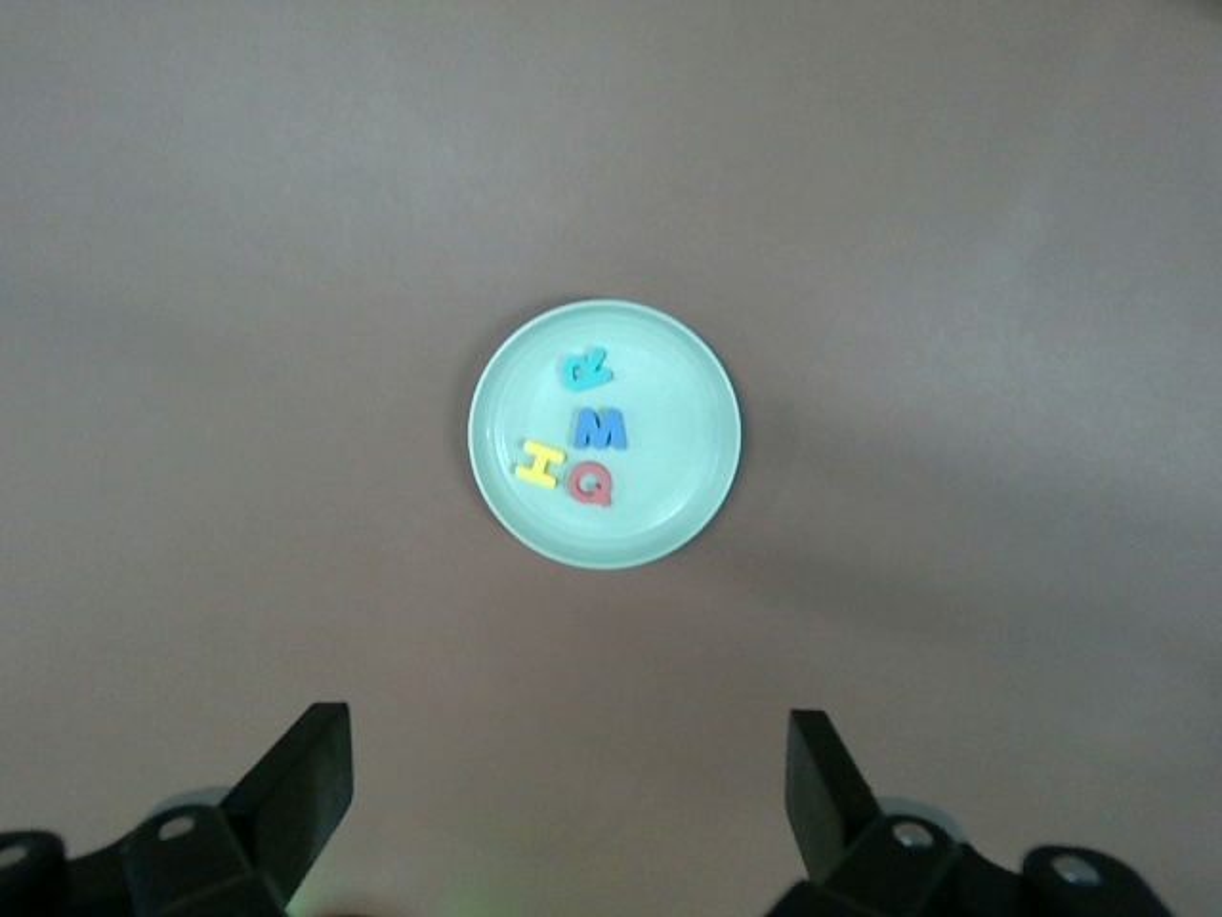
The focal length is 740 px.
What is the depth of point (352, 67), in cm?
50.8
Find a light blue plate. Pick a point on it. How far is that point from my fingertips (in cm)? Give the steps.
Where the fingertips would meet: at (570, 746), depth ~ 16.4 cm
Light blue plate: at (663, 478), depth ~ 57.2 cm
Forward = object depth - fingertip depth = 57.2 - 16.4 = 40.8 cm
Right of the fingertips ~ 4.6 cm
Down from the fingertips ~ -5.3 cm
Total distance = sqrt(forward**2 + right**2 + down**2) = sqrt(40.8**2 + 4.6**2 + (-5.3)**2) = 41.4 cm
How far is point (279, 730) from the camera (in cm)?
62.4
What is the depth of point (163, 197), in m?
0.53
